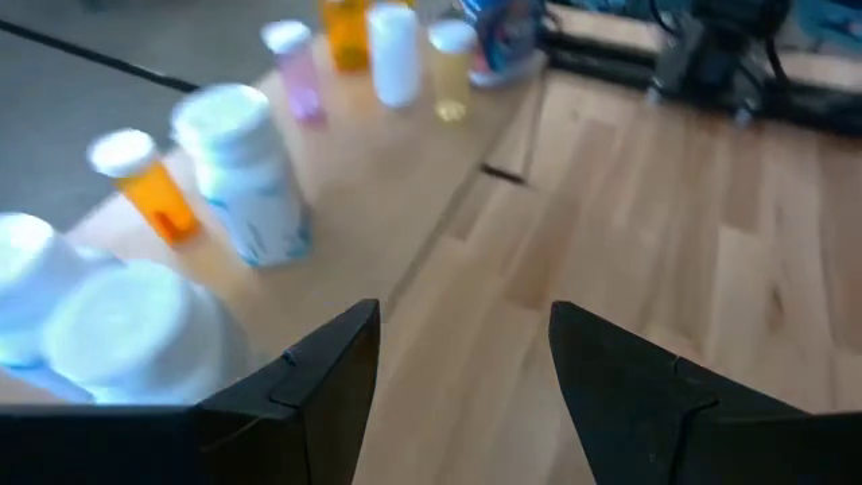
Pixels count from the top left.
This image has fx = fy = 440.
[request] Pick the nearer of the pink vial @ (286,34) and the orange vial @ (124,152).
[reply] orange vial
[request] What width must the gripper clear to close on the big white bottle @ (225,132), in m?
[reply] 0.041
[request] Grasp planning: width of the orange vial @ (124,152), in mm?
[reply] 25
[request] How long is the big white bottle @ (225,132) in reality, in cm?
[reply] 8.8
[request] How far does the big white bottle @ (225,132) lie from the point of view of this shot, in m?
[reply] 0.174
